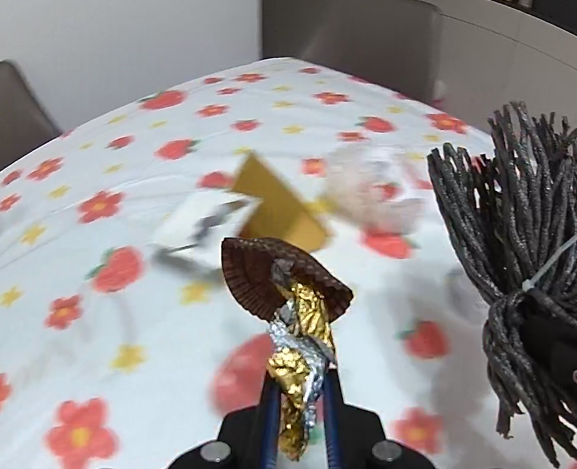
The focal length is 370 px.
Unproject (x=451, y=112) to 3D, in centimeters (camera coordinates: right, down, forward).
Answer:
(94.0, -74.7, 192.5)

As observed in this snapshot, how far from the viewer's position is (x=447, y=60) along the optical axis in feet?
5.848

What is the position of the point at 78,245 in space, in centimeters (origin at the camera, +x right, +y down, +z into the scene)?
(-19.9, 0.3, 30.8)

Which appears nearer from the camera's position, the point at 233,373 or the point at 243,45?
the point at 233,373

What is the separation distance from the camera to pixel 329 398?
9.2 centimetres

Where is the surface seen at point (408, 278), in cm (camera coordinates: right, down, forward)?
(9.5, 3.3, 27.9)

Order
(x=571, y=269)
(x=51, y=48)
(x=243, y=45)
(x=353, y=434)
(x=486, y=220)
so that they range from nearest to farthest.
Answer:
(x=353, y=434) < (x=571, y=269) < (x=486, y=220) < (x=51, y=48) < (x=243, y=45)

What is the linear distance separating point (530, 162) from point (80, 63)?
1.076 meters

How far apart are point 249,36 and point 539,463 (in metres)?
1.400

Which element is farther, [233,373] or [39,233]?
[39,233]

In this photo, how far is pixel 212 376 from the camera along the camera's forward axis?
8.58 inches

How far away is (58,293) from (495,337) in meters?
0.315

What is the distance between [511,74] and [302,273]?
2.035 metres

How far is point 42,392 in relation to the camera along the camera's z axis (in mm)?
201

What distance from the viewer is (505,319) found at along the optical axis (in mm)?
129

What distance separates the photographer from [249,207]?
0.947 ft

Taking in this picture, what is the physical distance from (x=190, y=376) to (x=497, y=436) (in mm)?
206

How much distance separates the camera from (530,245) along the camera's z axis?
13.3 centimetres

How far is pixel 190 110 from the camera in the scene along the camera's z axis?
1.686 ft

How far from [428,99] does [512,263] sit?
3.211 feet

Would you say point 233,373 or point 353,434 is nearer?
point 353,434

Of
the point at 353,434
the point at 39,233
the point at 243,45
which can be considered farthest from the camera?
the point at 243,45

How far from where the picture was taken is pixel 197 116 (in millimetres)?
493
